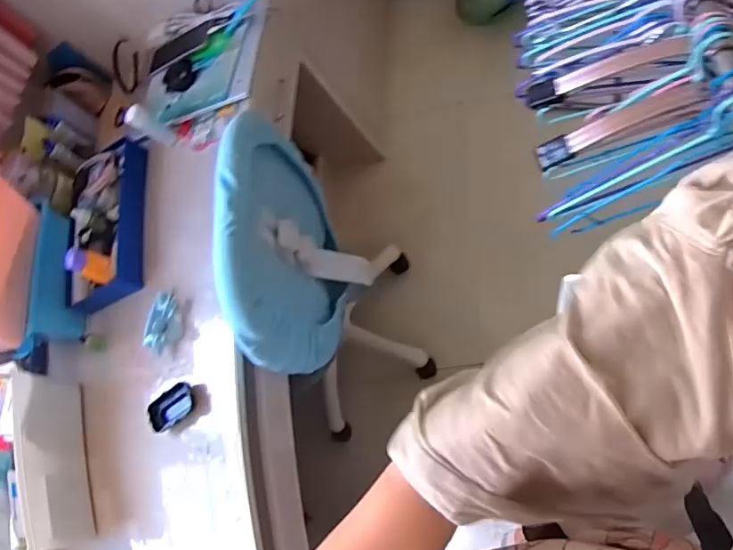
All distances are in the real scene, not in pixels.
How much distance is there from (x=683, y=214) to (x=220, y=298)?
60.4 cm

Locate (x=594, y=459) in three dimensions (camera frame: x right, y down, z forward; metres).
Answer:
(0.122, 0.104, 0.273)

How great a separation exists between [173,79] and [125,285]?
0.397 m

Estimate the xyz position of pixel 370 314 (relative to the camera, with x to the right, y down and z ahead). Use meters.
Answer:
(0.012, 0.109, 1.531)

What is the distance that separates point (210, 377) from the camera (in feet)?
2.831

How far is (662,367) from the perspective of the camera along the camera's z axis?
0.813 feet

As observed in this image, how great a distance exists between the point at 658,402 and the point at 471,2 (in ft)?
5.010

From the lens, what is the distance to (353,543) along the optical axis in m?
0.343

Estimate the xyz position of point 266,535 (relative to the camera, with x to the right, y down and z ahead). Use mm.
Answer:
(-182, 386, 778)

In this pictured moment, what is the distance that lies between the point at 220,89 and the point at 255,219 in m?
0.339

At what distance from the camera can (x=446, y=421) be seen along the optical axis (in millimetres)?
305

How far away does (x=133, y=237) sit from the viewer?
38.39 inches

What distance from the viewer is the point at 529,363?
0.887ft

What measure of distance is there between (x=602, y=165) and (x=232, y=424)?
2.080 feet

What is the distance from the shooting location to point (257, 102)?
940 mm

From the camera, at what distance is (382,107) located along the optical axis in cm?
154.8

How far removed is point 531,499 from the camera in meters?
0.317
